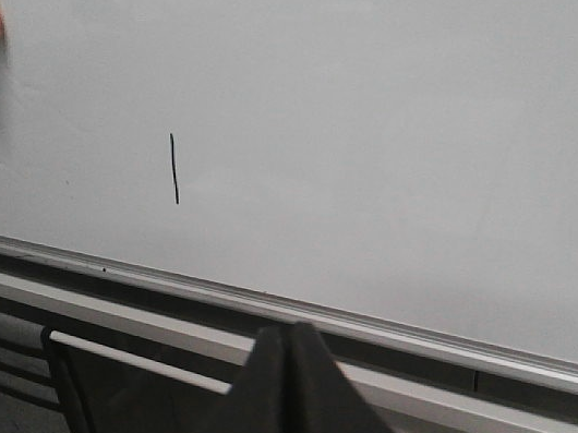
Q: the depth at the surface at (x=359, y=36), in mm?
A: 288
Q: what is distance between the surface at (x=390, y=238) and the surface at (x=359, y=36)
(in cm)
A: 11.9
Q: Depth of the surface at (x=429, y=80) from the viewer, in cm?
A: 28.1
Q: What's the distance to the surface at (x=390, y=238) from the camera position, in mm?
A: 327
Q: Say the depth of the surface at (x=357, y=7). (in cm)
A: 28.2
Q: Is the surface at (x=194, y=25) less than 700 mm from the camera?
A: yes
